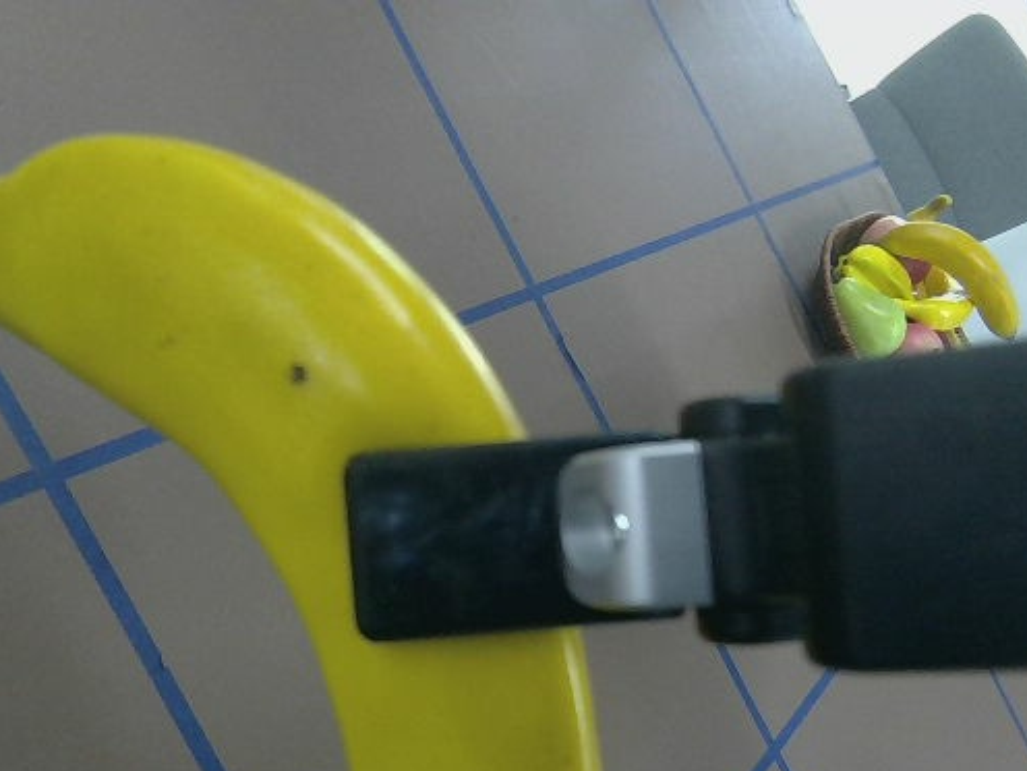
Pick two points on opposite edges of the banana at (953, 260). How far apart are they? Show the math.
Physical span: about 14.7 cm
Opposite edges: (906, 224), (1017, 310)
Span in pixels = sqrt((1017 - 906)^2 + (310 - 224)^2) = 140 px
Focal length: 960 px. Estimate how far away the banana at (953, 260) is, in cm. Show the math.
Depth = focal length * physical span / span in pixels = 960 * 14.7 / 140 = 100.8 cm
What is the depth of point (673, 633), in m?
0.714
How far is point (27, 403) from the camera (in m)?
0.454
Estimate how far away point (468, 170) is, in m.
0.720
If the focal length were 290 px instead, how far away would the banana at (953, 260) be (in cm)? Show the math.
Depth = focal length * physical span / span in pixels = 290 * 14.7 / 140 = 30.4 cm
